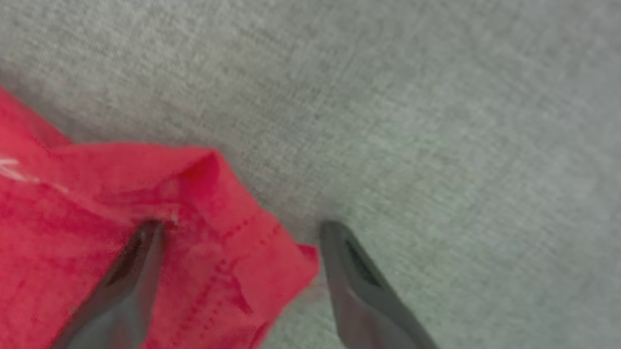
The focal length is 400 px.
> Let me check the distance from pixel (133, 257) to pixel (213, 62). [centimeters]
4.5 cm
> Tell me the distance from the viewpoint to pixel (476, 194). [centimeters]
10.6 cm
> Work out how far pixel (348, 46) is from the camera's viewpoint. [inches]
3.5 in
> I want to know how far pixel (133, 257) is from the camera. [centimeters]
8.0 cm
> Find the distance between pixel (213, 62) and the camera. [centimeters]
8.3 cm
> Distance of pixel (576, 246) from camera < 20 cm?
Yes
